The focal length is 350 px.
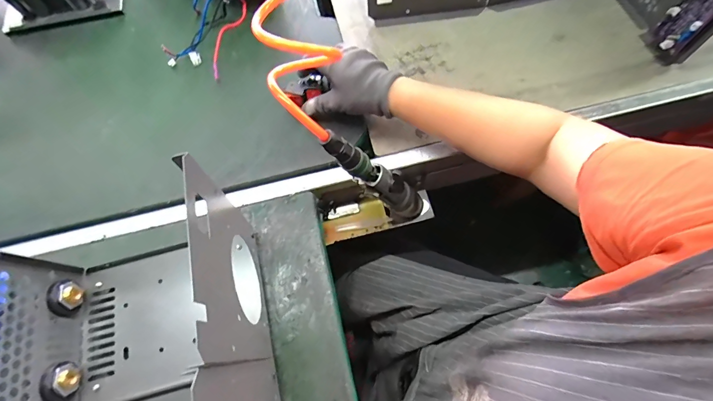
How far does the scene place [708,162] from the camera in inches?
8.97

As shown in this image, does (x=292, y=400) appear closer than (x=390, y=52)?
Yes

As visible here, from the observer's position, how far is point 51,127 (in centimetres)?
51.8

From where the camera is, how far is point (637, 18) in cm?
52.2

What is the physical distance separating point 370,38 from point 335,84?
0.531ft

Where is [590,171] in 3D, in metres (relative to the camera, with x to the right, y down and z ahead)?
(0.195, -0.024, 0.295)

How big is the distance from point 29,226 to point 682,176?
67.6 centimetres

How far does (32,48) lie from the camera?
0.577 metres

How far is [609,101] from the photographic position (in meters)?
0.476

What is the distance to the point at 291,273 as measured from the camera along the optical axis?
419 millimetres

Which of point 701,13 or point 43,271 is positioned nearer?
point 43,271

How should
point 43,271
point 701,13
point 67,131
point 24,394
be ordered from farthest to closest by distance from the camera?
point 67,131, point 701,13, point 43,271, point 24,394

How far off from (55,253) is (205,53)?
0.337 metres

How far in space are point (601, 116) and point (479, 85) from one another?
0.535 ft

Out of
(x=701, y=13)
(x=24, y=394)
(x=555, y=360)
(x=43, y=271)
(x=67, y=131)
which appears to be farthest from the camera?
(x=67, y=131)

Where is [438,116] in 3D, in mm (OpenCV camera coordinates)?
(95, -97, 409)

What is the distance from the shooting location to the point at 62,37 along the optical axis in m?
0.581

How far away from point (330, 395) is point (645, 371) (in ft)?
0.900

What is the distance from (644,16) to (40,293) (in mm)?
848

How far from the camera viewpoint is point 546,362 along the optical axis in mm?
269

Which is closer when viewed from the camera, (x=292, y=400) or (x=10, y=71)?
(x=292, y=400)

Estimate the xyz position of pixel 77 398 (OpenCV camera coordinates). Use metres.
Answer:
(-0.287, 0.204, 0.363)

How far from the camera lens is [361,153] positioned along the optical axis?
0.379 meters
